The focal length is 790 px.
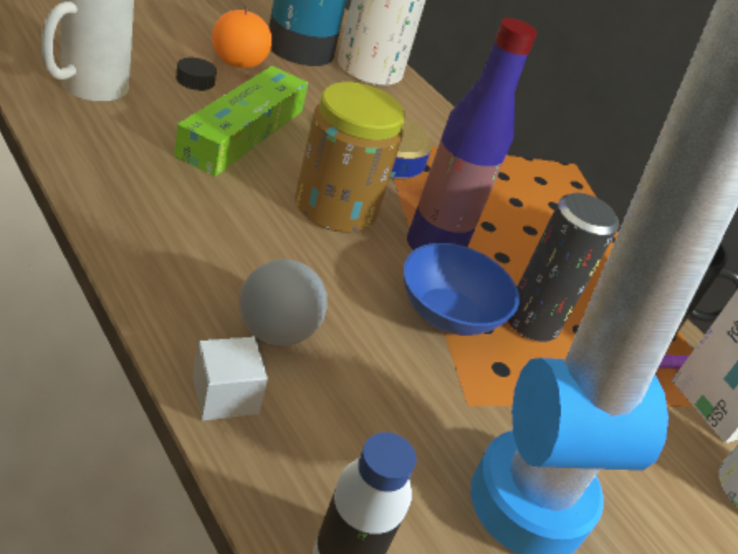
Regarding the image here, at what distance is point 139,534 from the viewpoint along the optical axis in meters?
1.414

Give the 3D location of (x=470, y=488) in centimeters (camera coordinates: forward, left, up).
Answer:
(55.7, -7.3, -15.0)

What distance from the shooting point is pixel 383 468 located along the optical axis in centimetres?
42.4

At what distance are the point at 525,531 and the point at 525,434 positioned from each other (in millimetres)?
68

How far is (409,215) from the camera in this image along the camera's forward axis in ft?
2.613

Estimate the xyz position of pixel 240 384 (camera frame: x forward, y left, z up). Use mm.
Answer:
(537, 86, -73)

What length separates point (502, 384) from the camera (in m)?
0.648

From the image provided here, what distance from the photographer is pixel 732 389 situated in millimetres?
645

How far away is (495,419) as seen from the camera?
61.8cm

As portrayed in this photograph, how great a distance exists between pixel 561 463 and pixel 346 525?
13.4 centimetres

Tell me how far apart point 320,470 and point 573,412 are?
7.27 inches

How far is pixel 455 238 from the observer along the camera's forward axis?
0.730 m

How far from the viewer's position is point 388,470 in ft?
1.391

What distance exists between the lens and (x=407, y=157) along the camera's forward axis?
820 mm

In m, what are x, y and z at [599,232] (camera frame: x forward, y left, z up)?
(0.613, -0.183, 0.035)
